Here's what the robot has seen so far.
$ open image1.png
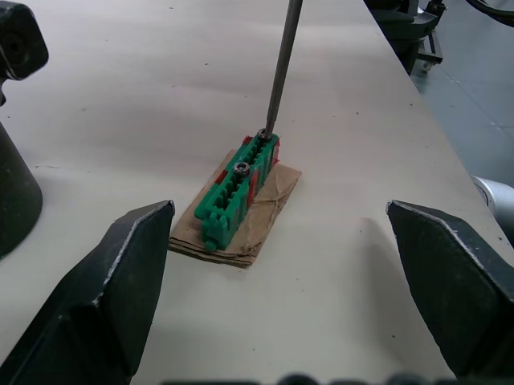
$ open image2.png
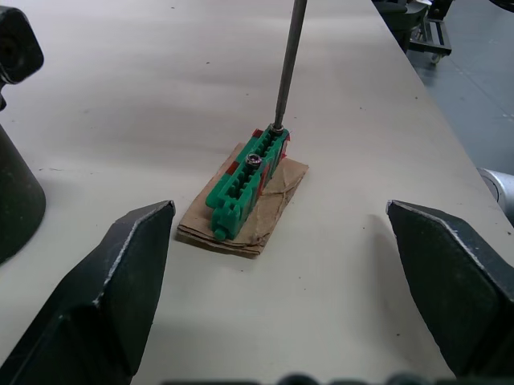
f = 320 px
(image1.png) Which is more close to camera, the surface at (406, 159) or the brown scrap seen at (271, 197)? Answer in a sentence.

It's the brown scrap seen at (271, 197).

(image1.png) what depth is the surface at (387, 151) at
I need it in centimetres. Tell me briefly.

Approximately 14.0 centimeters.

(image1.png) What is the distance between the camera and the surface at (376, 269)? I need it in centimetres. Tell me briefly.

Somewhere near 9.8 centimeters.

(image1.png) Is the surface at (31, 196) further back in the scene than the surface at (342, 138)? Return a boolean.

false

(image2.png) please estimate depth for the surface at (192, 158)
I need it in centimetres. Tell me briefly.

12.6 centimeters.

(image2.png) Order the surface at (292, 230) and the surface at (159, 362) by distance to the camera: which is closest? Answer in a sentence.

The nearer one is the surface at (159, 362).

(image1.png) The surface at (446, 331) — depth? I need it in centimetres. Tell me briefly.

About 7.0 centimeters from the camera.

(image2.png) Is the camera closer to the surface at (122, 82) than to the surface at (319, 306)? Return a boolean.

false

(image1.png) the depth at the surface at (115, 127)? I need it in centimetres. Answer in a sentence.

It's roughly 13.3 centimeters from the lens.

